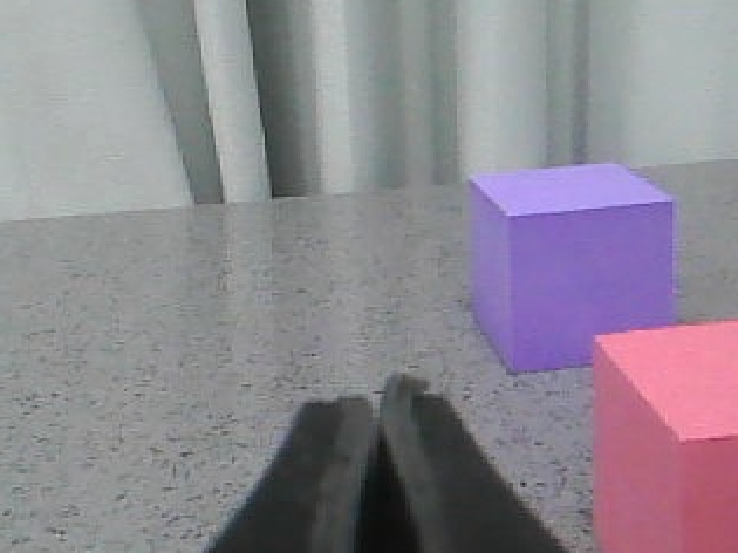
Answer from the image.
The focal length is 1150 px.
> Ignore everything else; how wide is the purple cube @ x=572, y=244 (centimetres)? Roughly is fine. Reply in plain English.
To grasp the purple cube @ x=572, y=244, the gripper must open about 8 centimetres.
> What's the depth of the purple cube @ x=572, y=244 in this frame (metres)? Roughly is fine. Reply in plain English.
The z-distance from the camera to the purple cube @ x=572, y=244 is 0.40 metres.
